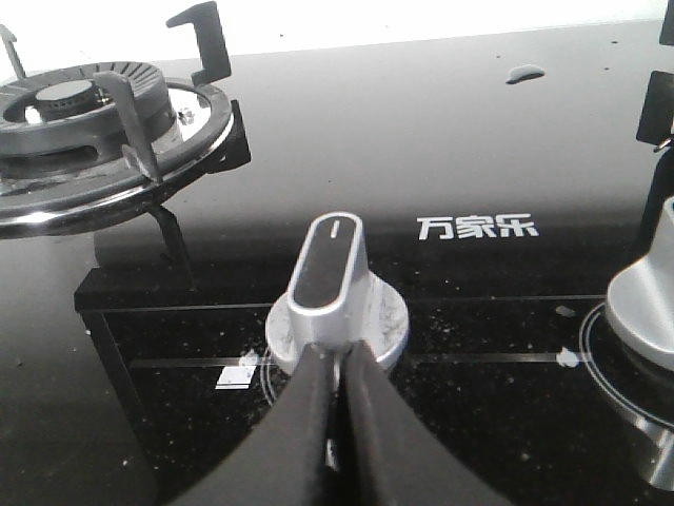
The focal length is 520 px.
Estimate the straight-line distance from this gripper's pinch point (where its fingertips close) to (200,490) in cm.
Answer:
5.7

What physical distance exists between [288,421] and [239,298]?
5.07 inches

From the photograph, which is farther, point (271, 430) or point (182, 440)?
point (182, 440)

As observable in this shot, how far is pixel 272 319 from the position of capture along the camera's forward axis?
6.52 inches

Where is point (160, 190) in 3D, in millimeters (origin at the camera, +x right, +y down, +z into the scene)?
(-98, -23, 289)

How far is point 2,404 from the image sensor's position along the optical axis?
175mm

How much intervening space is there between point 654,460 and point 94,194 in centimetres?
26.1

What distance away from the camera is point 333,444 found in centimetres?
10.8

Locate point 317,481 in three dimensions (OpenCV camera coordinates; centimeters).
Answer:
(-0.3, 3.1, 6.5)

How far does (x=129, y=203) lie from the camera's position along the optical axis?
281 mm

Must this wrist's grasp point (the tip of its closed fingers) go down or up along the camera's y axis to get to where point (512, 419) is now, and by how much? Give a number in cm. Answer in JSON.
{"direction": "down", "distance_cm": 2.0}

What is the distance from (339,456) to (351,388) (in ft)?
0.075

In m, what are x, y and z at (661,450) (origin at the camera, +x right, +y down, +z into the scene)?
(0.085, 0.057, 0.137)

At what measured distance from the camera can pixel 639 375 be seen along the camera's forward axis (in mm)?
156

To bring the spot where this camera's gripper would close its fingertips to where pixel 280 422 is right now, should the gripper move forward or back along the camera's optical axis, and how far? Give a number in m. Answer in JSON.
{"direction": "back", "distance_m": 0.037}

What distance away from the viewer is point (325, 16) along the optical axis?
533mm

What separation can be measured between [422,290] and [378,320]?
3.9 cm

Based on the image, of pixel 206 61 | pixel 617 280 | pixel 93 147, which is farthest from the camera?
pixel 206 61

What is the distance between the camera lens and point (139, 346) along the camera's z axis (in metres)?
0.190

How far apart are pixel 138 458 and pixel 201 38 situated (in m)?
0.298

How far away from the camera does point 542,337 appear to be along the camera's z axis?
172mm

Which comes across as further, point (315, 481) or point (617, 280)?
point (617, 280)

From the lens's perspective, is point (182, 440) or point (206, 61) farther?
point (206, 61)

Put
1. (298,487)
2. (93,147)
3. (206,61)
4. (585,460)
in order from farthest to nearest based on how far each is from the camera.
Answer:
(206,61), (93,147), (585,460), (298,487)

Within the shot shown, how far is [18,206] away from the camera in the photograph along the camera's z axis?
26.8 centimetres

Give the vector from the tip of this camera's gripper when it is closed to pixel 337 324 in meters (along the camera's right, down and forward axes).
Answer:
(0.000, -0.008, 0.024)

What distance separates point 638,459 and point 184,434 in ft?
0.414
